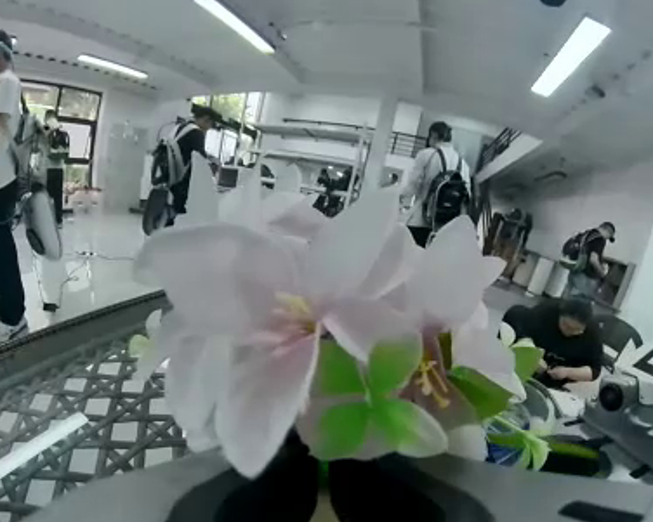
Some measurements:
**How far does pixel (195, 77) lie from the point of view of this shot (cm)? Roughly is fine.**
398cm.

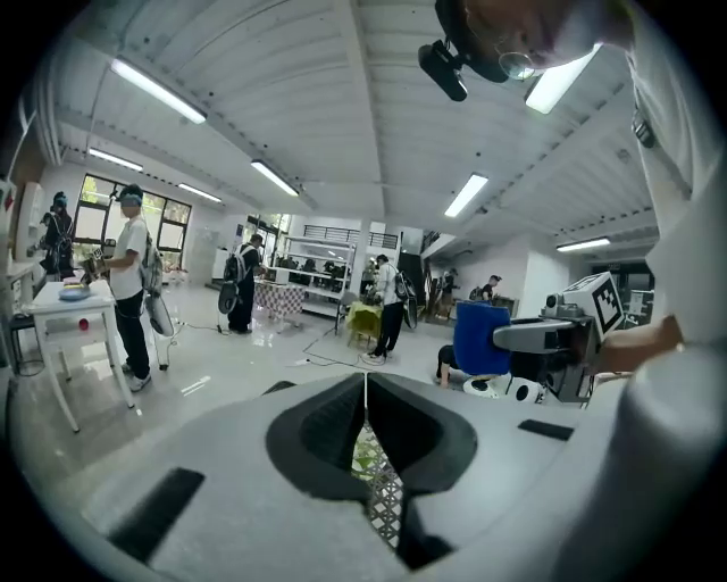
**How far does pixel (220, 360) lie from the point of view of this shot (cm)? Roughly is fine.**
146cm.

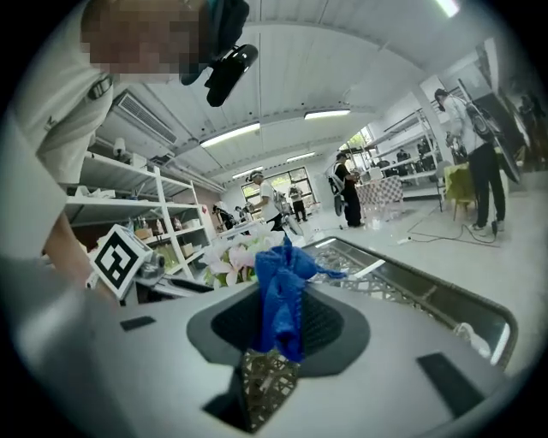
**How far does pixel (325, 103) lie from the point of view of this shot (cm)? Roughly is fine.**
233cm.

